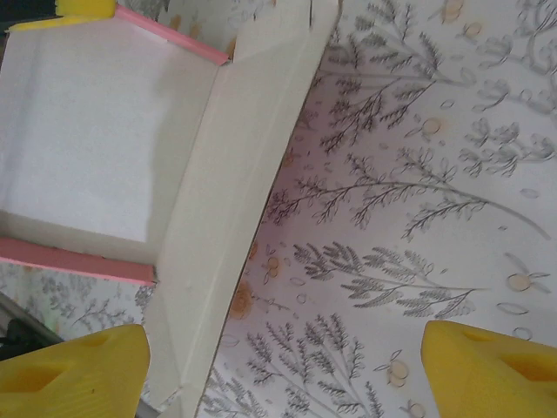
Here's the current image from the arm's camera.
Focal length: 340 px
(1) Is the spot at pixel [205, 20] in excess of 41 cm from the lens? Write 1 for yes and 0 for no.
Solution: 0
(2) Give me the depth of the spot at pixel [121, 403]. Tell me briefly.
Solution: The camera is 8.0 cm from the spot at pixel [121, 403].
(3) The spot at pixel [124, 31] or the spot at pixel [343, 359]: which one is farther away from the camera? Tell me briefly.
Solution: The spot at pixel [124, 31] sits farther back.
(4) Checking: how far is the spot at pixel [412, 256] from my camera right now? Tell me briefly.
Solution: It's about 18.3 cm away.
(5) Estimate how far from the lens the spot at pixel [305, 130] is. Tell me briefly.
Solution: About 23.6 cm.
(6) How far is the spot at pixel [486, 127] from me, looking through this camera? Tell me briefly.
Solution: Somewhere near 17.1 cm.
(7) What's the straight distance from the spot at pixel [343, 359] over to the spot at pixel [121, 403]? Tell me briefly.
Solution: It comes to 14.5 cm.
